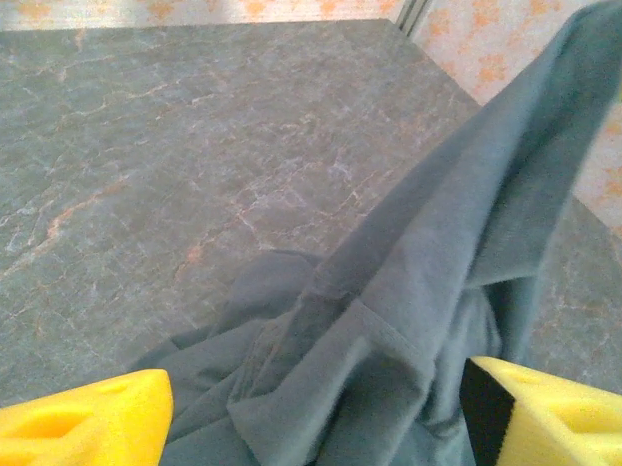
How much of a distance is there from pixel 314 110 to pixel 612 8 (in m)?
0.38

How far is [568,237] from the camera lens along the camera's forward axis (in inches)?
20.92

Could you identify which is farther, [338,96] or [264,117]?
[338,96]

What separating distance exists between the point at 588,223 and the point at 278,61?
505 mm

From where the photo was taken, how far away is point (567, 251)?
0.51 meters

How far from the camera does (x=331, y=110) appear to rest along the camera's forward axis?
530 mm

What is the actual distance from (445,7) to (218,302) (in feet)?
2.31

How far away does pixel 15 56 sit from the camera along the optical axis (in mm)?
413

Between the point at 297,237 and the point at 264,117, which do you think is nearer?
the point at 297,237

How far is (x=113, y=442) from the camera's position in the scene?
0.07 metres

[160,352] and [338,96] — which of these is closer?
[160,352]

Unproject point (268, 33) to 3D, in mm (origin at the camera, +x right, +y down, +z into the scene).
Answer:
(-65, -304, 595)

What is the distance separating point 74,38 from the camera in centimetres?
45.7

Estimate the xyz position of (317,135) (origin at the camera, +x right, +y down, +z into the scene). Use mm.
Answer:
(8, -122, 492)

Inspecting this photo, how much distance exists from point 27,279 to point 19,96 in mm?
209

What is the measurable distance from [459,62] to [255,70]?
0.42 m

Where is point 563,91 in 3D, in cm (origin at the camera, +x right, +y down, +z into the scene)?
(11.2, -6.3, 17.4)

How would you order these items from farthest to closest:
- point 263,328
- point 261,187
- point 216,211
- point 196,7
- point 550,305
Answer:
point 196,7, point 550,305, point 261,187, point 216,211, point 263,328

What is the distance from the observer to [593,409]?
0.218 ft

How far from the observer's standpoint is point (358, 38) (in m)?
0.68

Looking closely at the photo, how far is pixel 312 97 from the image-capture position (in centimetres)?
53.3

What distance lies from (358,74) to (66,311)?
1.664 ft

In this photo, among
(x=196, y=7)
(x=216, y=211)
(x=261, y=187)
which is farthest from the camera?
(x=196, y=7)
